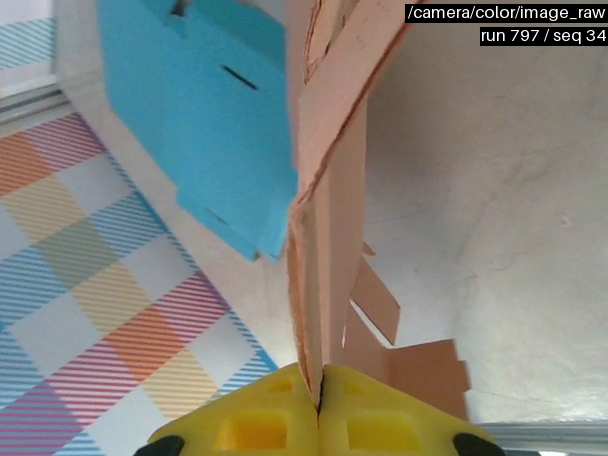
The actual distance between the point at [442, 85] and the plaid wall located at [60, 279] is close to 23.8 inches.
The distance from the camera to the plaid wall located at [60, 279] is 25.6 inches.
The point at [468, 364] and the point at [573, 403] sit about 3.4 inches from each other.
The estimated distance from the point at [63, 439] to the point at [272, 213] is 17.0 inches.
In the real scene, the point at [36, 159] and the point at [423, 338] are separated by 25.4 inches, point to point.
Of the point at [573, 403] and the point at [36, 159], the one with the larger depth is the point at [36, 159].
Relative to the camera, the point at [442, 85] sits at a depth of 11.4 inches.
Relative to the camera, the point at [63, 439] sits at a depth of 22.9 inches.
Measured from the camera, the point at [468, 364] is 16.1 inches away.
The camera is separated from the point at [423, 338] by 17.0 inches.
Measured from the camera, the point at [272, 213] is 17.9 inches away.
